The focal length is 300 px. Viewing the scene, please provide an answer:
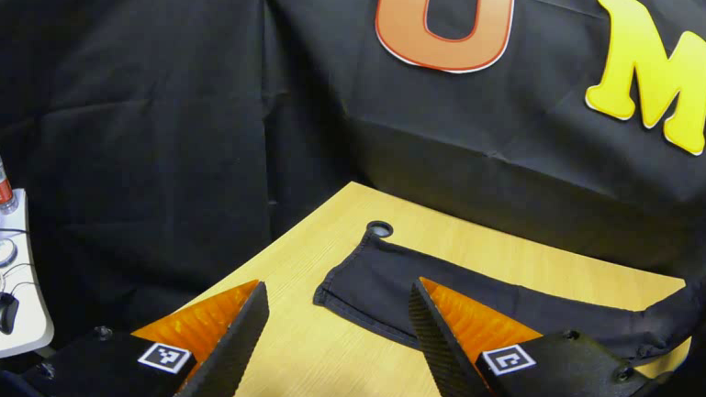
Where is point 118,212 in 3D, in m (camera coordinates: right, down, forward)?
(-0.584, 0.058, 0.566)

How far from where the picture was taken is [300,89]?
0.595m

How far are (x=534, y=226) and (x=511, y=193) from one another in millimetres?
103

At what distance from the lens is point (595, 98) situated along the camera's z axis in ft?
1.105

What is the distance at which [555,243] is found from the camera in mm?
516

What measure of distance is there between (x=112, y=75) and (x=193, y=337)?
639mm

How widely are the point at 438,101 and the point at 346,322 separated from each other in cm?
43.9

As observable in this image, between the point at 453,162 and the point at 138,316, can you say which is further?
the point at 138,316

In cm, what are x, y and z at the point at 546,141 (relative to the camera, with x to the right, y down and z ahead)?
(33.9, -10.3, 42.3)

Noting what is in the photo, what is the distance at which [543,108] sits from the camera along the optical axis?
0.399m

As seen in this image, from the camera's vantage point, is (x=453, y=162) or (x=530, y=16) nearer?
(x=530, y=16)

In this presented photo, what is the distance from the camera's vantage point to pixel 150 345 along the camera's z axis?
0.225 ft

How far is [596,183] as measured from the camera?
0.402m

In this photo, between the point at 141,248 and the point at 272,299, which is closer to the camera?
the point at 272,299

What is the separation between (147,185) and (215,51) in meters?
0.384

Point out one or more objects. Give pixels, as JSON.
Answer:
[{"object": "white desk", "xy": [24, 312]}, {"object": "wooden table", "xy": [313, 394]}]

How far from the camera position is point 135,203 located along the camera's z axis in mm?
580

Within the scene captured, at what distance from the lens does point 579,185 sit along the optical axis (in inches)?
16.64
